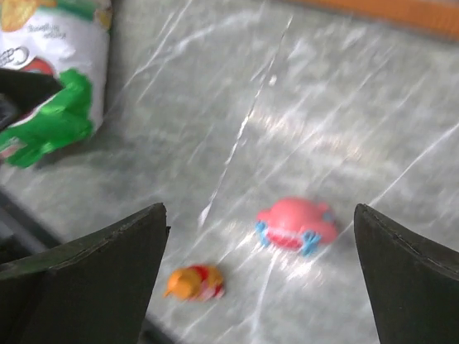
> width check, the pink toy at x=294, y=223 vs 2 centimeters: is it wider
yes
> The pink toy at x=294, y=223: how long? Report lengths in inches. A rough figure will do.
2 inches
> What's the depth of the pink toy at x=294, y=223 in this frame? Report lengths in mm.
215 millimeters
